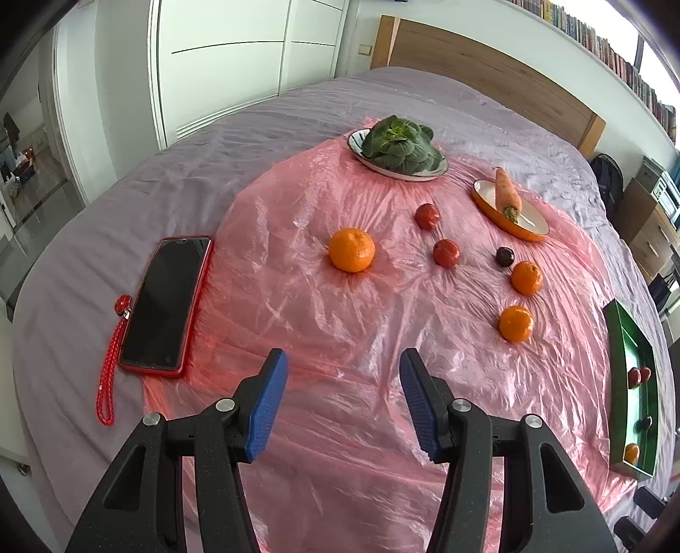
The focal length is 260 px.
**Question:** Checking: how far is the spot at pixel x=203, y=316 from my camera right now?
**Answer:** 0.209 m.

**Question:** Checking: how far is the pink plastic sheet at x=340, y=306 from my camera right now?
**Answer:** 0.225 m.

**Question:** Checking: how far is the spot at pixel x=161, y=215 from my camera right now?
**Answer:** 0.270 m.

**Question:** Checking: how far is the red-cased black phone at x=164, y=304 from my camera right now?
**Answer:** 0.207 m.

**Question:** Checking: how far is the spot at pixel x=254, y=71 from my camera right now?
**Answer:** 0.795 m.

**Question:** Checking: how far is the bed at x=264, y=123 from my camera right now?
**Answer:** 0.447 m.

